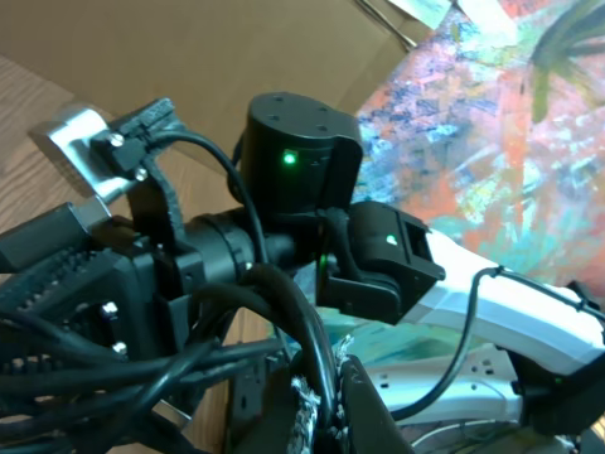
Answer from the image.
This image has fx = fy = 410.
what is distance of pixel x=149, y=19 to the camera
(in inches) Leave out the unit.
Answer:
27.2
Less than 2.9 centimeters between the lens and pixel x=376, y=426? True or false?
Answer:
false
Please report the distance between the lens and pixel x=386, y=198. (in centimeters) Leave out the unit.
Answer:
96.3
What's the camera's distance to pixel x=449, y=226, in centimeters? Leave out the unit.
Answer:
102.6
